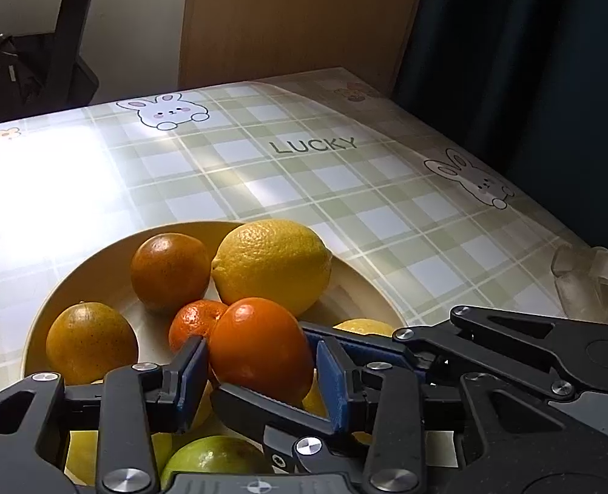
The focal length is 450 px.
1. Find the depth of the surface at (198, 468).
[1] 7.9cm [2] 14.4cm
[2]
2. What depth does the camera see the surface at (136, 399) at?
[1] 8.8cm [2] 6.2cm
[1]
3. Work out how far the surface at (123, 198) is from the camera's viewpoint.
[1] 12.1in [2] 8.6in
[1]
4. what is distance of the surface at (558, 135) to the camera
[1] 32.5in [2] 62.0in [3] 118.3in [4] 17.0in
[4]
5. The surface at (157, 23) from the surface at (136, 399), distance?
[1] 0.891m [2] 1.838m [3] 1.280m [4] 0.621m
[3]
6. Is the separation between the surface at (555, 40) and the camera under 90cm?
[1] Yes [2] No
[1]
